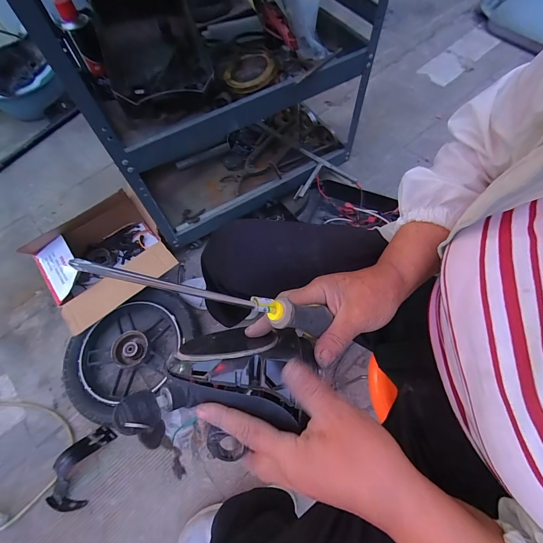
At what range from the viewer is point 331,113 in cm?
130.1

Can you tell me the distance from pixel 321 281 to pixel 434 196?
0.151 meters

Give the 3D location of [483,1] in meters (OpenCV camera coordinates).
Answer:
(1.126, -1.433, 1.581)

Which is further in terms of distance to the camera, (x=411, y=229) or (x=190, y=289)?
(x=411, y=229)

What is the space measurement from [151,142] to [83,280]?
56.9 cm

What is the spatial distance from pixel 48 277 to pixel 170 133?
557mm

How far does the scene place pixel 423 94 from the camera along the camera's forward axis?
1335 millimetres

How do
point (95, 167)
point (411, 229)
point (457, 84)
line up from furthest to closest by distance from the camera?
point (457, 84), point (95, 167), point (411, 229)

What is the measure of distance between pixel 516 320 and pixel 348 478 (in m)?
0.156

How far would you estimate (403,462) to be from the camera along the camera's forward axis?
0.681 ft

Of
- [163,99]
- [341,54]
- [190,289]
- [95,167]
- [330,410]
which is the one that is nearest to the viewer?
[190,289]

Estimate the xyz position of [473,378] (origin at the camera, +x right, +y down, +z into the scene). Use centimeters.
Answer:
(14.7, 7.7, 21.6)

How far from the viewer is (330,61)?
0.715 meters

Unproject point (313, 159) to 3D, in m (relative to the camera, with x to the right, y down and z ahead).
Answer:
(0.138, -0.372, 0.988)

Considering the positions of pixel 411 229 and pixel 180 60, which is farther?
pixel 180 60

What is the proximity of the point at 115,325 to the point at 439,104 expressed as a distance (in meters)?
1.546

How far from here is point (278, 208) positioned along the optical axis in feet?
3.339

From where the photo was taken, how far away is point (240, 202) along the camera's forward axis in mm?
937

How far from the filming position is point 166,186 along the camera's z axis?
104.4cm

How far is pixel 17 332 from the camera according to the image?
3.040 feet

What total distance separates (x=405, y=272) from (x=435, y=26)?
6.432 ft

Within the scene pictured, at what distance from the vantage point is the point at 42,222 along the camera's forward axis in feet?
3.665

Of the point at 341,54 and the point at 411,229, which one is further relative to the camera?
the point at 341,54
